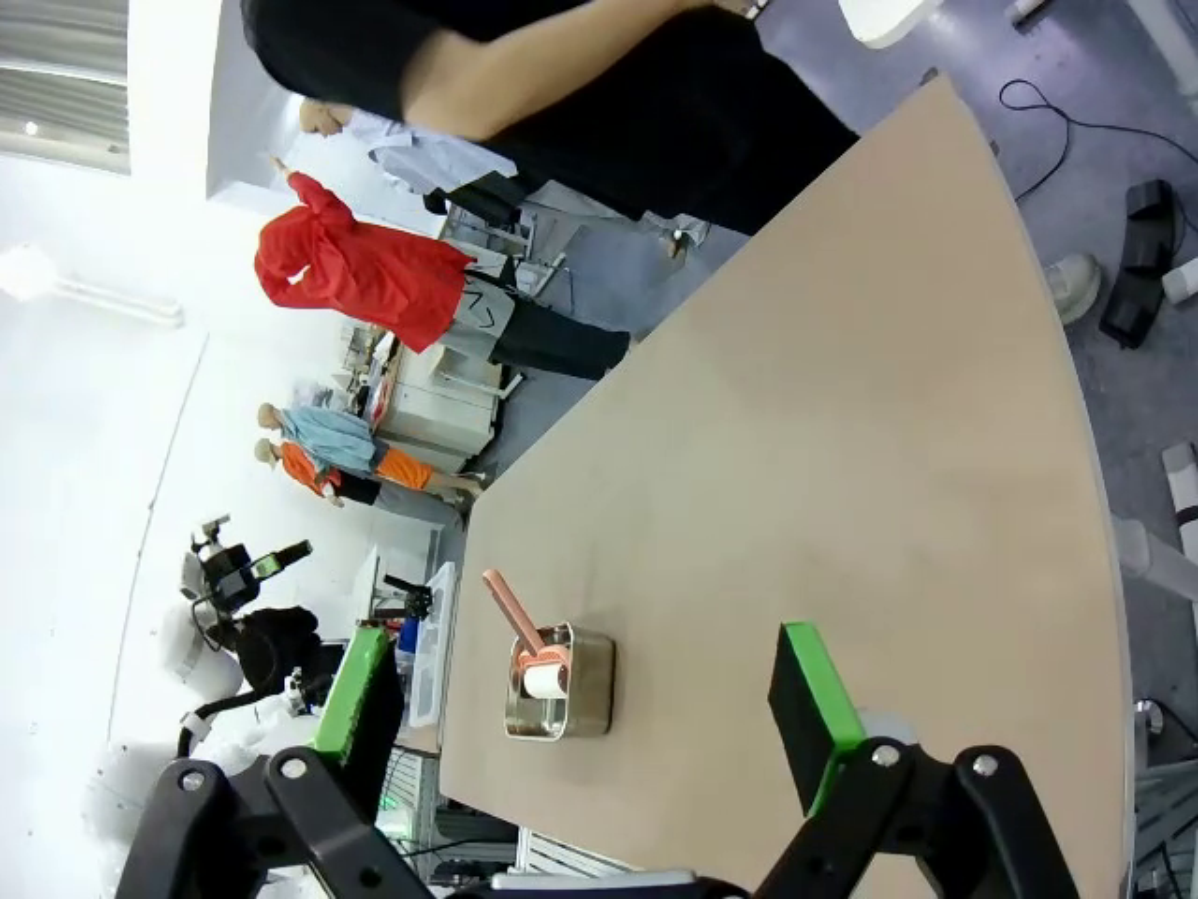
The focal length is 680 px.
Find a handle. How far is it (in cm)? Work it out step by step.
Position in the image: (526, 632)
Edges: (489, 569), (538, 653)
Apparent size = √((538 - 489)² + (653 - 569)²) = 97 px
Physical size ≈ 11.0 cm
Distance from the camera = focal length · physical size / apparent size = 680 · 11.0 / 97 = 77.1 cm
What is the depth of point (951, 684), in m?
0.337
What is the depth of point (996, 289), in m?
0.368
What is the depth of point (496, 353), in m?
2.610
